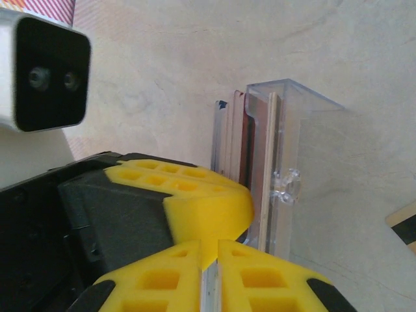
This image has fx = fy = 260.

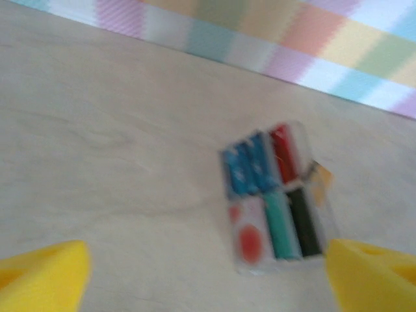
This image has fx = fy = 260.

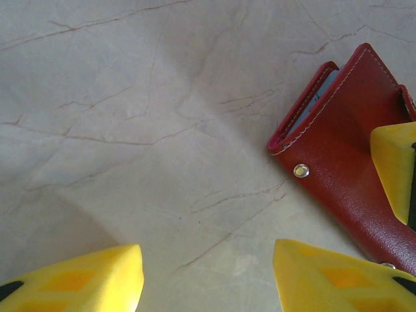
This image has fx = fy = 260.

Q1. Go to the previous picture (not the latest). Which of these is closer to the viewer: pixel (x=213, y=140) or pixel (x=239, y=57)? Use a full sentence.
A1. Of pixel (x=213, y=140) and pixel (x=239, y=57), nearest the camera position is pixel (x=213, y=140).

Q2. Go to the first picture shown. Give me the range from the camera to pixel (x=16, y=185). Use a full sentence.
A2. Pixel (x=16, y=185) has a depth from the camera of 9.2 centimetres.

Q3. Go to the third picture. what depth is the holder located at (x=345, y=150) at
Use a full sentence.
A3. The holder located at (x=345, y=150) has a depth from the camera of 11.9 centimetres.

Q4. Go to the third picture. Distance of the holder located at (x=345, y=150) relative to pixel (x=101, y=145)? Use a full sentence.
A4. Measured point to point, pixel (x=101, y=145) and the holder located at (x=345, y=150) are 10.7 centimetres apart.

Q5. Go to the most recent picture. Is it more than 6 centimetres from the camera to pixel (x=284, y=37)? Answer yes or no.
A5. Yes

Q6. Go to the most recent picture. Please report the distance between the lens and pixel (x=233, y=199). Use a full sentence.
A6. The estimated depth of pixel (x=233, y=199) from the camera is 11.2 centimetres.

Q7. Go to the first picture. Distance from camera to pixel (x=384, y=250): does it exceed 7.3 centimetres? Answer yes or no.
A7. Yes

